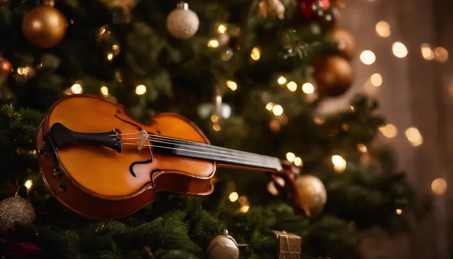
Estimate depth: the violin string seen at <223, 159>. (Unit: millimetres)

About 848 millimetres

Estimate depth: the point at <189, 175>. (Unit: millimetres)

About 785 millimetres

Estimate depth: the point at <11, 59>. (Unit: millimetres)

About 928 millimetres

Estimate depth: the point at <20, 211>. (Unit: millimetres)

About 765 millimetres

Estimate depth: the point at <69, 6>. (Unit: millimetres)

About 959 millimetres

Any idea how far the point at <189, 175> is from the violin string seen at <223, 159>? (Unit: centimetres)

About 8.7 centimetres

